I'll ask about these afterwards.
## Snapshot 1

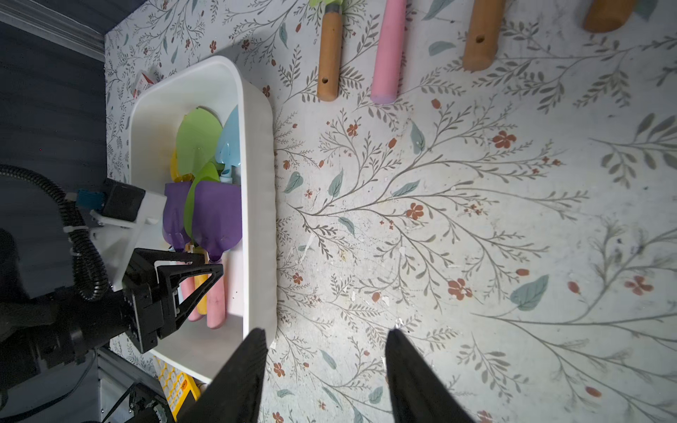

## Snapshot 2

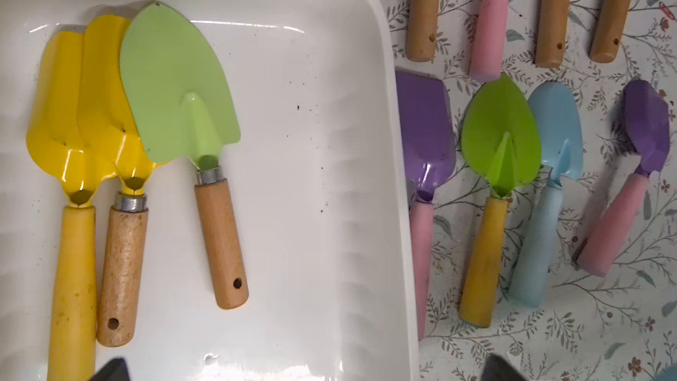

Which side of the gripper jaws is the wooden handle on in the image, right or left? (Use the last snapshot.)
left
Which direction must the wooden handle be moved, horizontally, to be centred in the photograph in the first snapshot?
left
